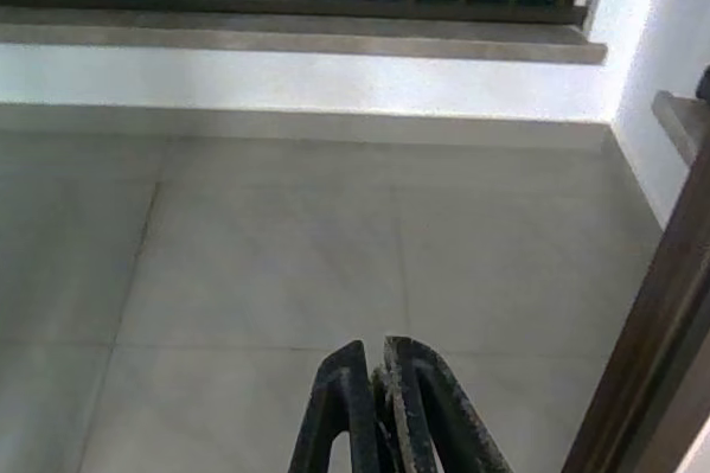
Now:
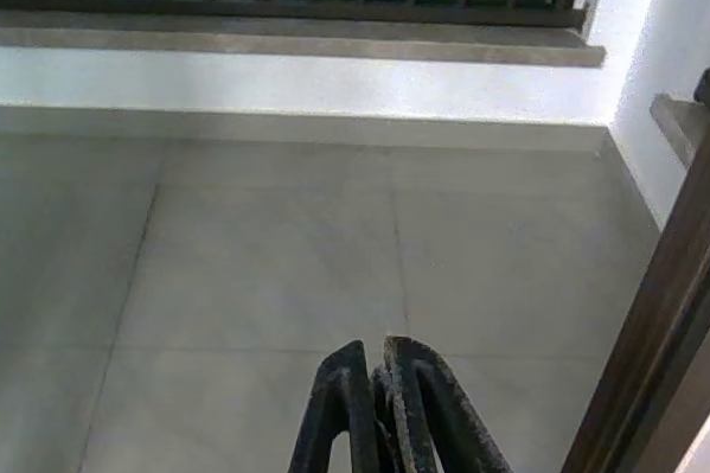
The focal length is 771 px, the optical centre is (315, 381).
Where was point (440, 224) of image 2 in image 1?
[441, 222]
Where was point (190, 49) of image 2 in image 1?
[190, 46]
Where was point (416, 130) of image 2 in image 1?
[417, 128]
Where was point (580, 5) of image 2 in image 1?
[581, 1]
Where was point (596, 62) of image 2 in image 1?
[598, 59]
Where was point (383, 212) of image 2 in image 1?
[384, 210]
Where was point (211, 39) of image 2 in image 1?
[212, 36]
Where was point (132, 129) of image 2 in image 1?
[132, 126]
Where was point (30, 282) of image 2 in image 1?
[30, 280]
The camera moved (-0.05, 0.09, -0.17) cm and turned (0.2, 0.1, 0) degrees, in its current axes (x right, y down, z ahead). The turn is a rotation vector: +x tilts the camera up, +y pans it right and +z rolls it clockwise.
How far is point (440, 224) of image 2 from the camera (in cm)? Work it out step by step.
In image 1: (441, 222)
Lens distortion: small
Corrected for the turn = (441, 222) rotated by (-0.2, -0.1, 0) degrees = (440, 225)
Parallax in y = 225 - 224 = 1 px, too small to triangulate
Depth ≈ 178.7 cm
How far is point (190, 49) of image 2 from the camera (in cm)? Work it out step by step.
In image 1: (190, 46)
Lens distortion: small
Corrected for the turn = (190, 46) rotated by (-0.2, -0.1, 0) degrees = (189, 49)
Parallax in x = 189 - 190 = -1 px, too small to triangulate
Depth ≈ 190.9 cm
